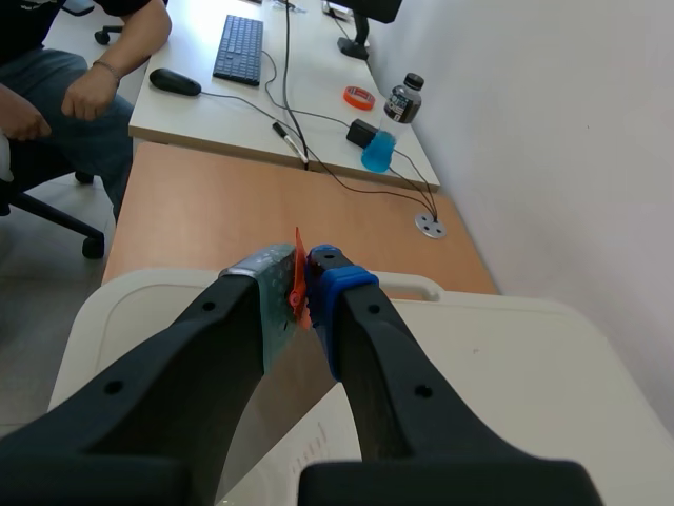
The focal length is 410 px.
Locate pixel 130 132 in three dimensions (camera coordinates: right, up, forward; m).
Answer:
(-0.402, 0.223, 0.770)

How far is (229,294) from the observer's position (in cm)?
9.5

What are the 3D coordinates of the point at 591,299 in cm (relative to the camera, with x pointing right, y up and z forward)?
(39.1, -7.8, 64.5)

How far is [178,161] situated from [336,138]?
0.376 meters

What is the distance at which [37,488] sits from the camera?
0.132 ft

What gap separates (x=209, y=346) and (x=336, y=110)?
1.059 meters

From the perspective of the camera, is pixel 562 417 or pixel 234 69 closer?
pixel 562 417

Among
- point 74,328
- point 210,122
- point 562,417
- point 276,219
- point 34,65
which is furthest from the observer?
point 34,65

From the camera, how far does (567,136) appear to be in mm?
711

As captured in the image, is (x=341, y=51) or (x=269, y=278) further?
(x=341, y=51)

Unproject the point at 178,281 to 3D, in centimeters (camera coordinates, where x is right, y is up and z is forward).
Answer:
(-13.2, -2.5, 32.8)

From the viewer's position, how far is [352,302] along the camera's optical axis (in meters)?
0.094

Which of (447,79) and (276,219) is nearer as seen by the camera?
(276,219)

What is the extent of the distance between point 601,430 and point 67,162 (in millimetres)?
1267

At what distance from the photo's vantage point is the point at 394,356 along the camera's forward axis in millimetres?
74

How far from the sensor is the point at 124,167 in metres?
1.066

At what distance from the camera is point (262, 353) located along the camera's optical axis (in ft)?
0.356

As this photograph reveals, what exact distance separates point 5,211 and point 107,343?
3.946 feet

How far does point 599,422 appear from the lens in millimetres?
385

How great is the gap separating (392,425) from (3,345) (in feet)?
4.520

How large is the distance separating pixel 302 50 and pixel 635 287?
109.8cm

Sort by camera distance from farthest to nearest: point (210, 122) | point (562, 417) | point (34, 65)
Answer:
point (34, 65) > point (210, 122) > point (562, 417)

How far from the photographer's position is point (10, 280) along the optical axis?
3.919 feet
